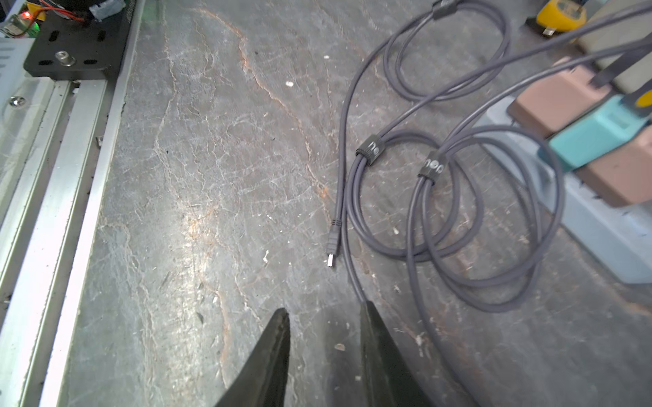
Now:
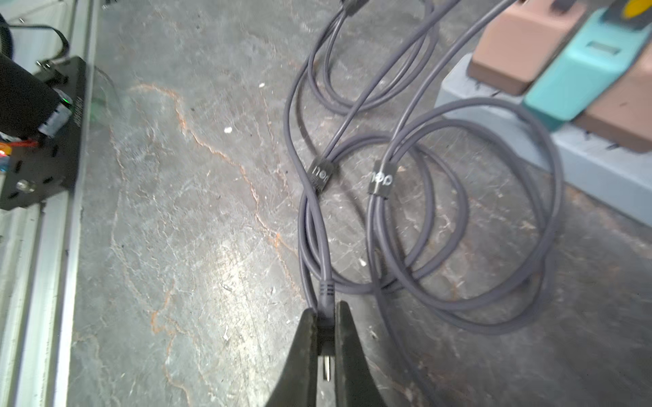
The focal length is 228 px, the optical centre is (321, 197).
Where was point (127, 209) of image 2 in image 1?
[176, 120]
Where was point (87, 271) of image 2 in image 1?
[123, 164]
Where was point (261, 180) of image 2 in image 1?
[316, 137]
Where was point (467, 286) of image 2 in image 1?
[474, 270]
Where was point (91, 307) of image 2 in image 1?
[124, 198]
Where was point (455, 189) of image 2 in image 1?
[476, 197]
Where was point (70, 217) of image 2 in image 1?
[107, 107]
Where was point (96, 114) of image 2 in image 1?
[150, 18]
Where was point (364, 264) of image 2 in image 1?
[397, 232]
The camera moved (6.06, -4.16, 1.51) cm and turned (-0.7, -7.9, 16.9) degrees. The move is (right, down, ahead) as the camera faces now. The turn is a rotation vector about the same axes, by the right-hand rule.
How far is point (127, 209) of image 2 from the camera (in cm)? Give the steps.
In image 1: (176, 120)
Lens distortion: small
Without the rotation = (176, 120) rotated by (0.7, 7.9, -16.9) degrees = (201, 161)
Parallax in x = 201 - 127 = 74 px
Pixels from centre = 201 - 321 = -120 px
Depth = (focal length * move right - pixels from centre * move ahead) / parallax = (228 * 6.06 - (-120) * 1.51) / 74 = (1381.68 - (-181.2)) / 74 = 1562.88 / 74 = 21.1 cm
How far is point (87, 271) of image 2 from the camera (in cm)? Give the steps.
In image 1: (123, 164)
Lens distortion: small
Without the rotation = (123, 164) rotated by (0.7, 7.9, -16.9) degrees = (171, 213)
Parallax in x = 171 - 87 = 84 px
Pixels from centre = 171 - 321 = -150 px
Depth = (focal length * move right - pixels from centre * move ahead) / parallax = (228 * 6.06 - (-150) * 1.51) / 84 = (1381.68 - (-226.5)) / 84 = 1608.18 / 84 = 19.1 cm
